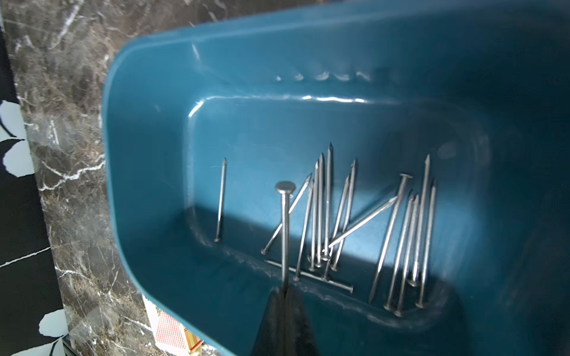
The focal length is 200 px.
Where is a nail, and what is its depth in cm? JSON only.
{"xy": [224, 165], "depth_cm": 17.8}
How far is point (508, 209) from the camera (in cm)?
8.9
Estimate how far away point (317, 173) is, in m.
0.142
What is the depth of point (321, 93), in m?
0.129
